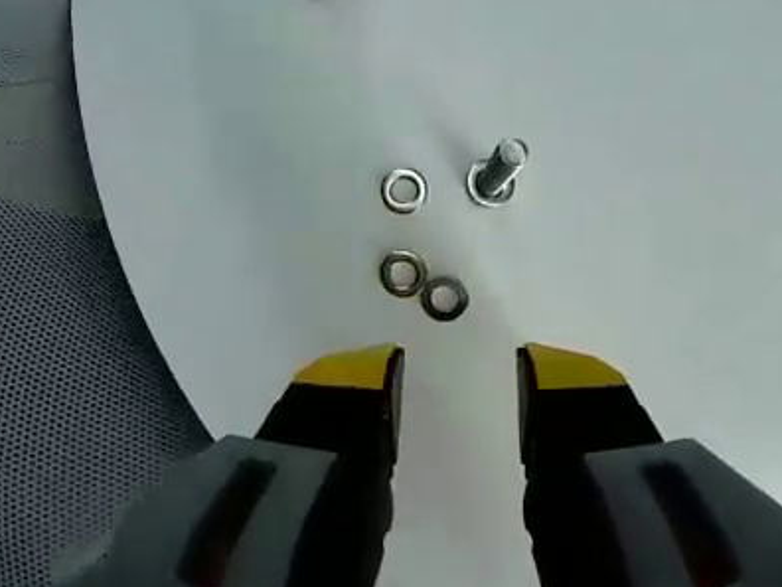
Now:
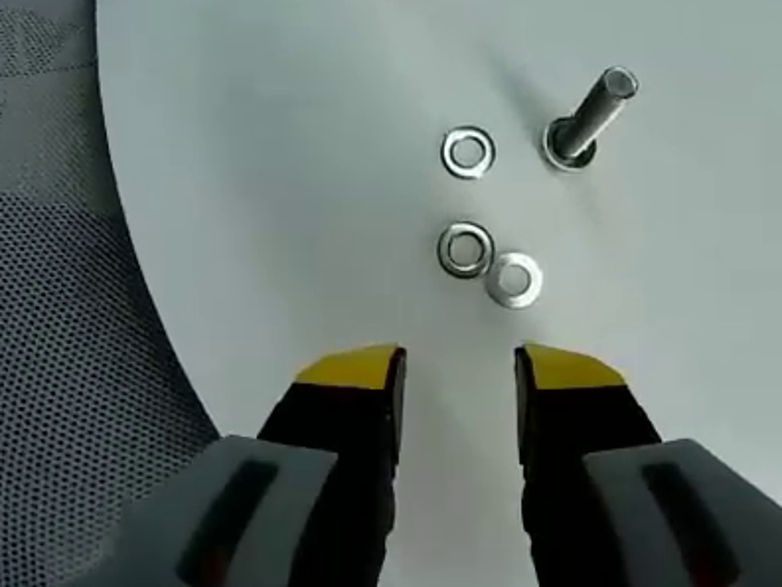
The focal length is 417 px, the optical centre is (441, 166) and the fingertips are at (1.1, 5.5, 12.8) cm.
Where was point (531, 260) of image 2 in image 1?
[460, 282]
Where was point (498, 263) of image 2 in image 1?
[431, 285]
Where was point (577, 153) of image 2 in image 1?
[497, 191]
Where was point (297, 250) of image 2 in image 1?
[262, 272]
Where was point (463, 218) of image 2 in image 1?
[400, 247]
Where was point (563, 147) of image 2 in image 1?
[484, 187]
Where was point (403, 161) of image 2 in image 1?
[349, 198]
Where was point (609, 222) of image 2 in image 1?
[530, 248]
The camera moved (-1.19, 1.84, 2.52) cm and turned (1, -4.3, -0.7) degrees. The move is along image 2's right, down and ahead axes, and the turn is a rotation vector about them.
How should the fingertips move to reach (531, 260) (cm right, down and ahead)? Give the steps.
In image 1: (460, 282)
Lens distortion: small
Corrected for the turn = (460, 282) rotated by (-1, 4.3, 0.7) degrees = (490, 291)
Parallax in x = 490 - 531 = -41 px
Pixels from centre = 490 - 441 = 49 px
Depth = (focal length × move right - pixels from centre × move ahead) / parallax = (417 × (-1.19) - 49 × 2.52) / (-41) = (-496.23 - 123.48) / (-41) = -619.71 / (-41) = 15.1 cm
Right of the camera = (x - centre x) × depth / focal length = (531 - 441) × 15.1 / 417 = 3.3 cm
Down from the camera = (y - centre y) × depth / focal length = (260 - 166) × 15.1 / 417 = 3.4 cm
Offset = (right, down, depth) - fingertips = (3.3, 3.4, 15.1) - (1.1, 5.5, 12.8) = (2.2, -2.1, 2.3) cm
Is that point where the fingertips would close? no
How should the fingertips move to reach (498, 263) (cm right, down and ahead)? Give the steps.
In image 1: (431, 285)
Lens distortion: small
Corrected for the turn = (431, 285) rotated by (-1, 4.3, 0.7) degrees = (461, 293)
Parallax in x = 461 - 498 = -37 px
Pixels from centre = 461 - 441 = 20 px
Depth = (focal length × move right - pixels from centre × move ahead) / parallax = (417 × (-1.19) - 20 × 2.52) / (-37) = (-496.23 - 50.4) / (-37) = -546.63 / (-37) = 14.8 cm
Right of the camera ≈ 2.1 cm
Down from the camera ≈ 3.6 cm
Offset = (right, down, depth) - fingertips = (2.1, 3.6, 14.8) - (1.1, 5.5, 12.8) = (1.0, -1.9, 2.0) cm
Is that point where the fingertips would close? no
